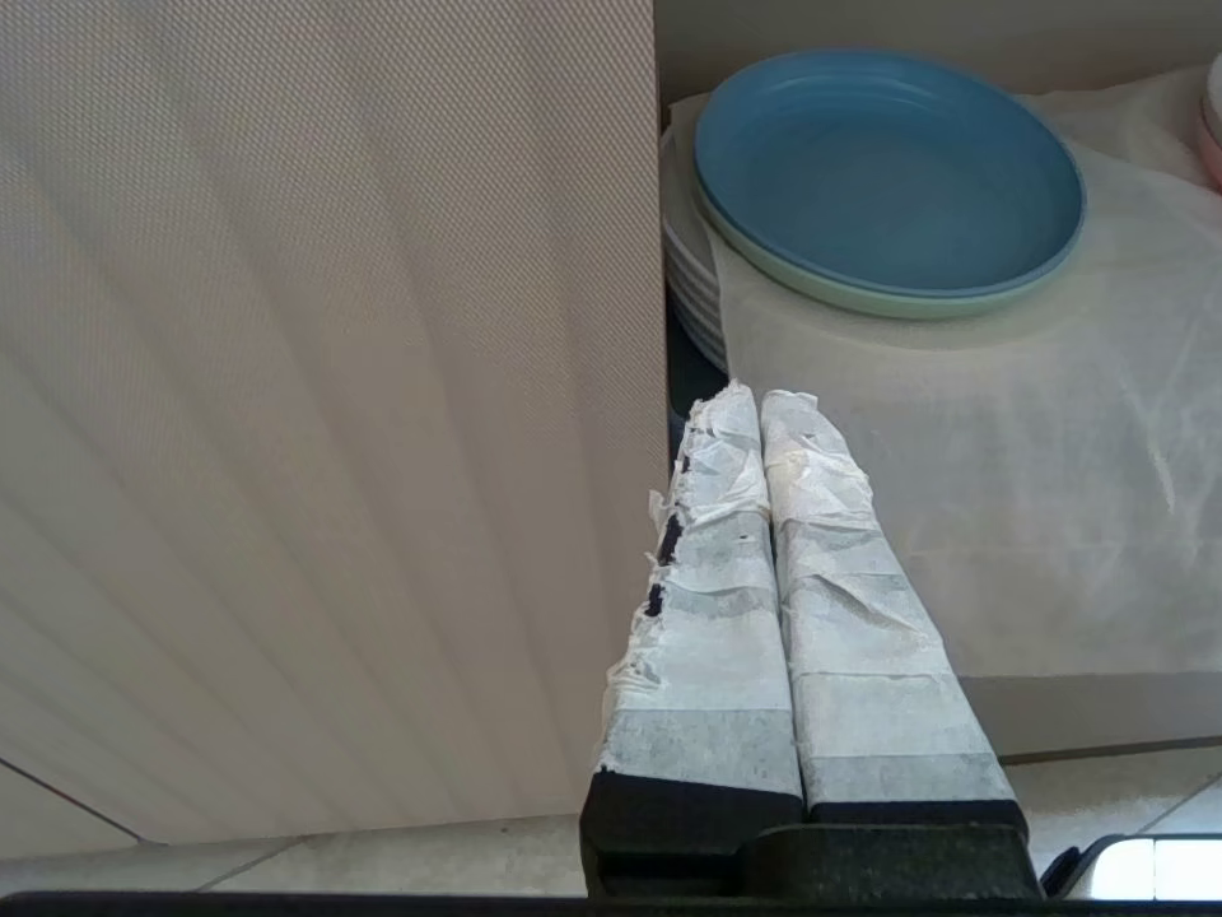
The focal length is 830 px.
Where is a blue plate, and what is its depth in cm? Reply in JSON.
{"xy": [885, 178], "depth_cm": 42.6}
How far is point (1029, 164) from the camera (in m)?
0.429
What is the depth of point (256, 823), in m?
0.600
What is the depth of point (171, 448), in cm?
29.6
